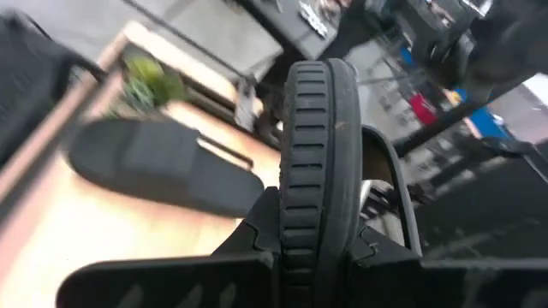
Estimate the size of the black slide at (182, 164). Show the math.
True size ≈ 23.4 cm
Edges: (74, 141), (261, 181)
Size in pixels = √((261 − 74)² + (181 − 141)²) = 191 px
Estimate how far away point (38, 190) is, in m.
0.380
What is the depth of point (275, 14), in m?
0.985
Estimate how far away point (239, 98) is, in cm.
79.5
